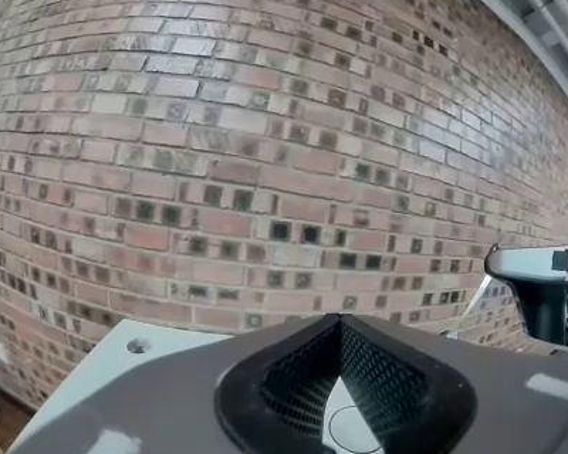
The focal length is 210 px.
[request] How far does the point at x=467, y=112 lie from the point of view of this shot?
A. 521 millimetres
B. 5407 millimetres
C. 2479 millimetres
D. 1137 millimetres
[reply] A.
[request] Depth reading at the point at x=334, y=199?
A. 522 millimetres
B. 278 millimetres
[reply] A.
[request] If I'm looking through this camera, how far away is the point at x=239, y=126?
A. 483 millimetres
B. 307 millimetres
[reply] A.
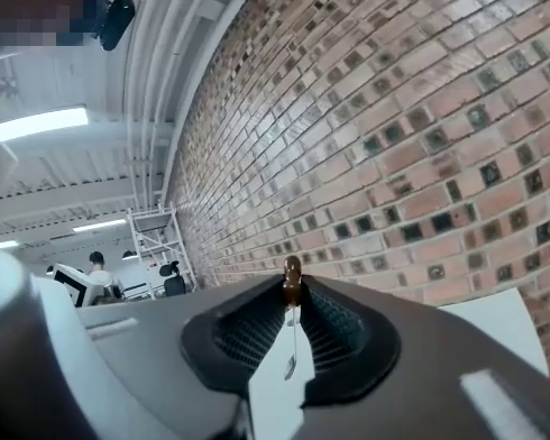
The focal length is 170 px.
[request] How far does the spoon at x=293, y=276 lie from the point of view of this shot?
A. 178 millimetres
B. 111 millimetres
[reply] B.
[request] Depth reading at the point at x=433, y=253?
A. 131 millimetres
B. 86 millimetres
C. 310 millimetres
D. 202 millimetres
[reply] C.
[request] If I'm looking through this camera, how far away is the point at x=177, y=71?
A. 1175 millimetres
B. 1960 millimetres
[reply] A.
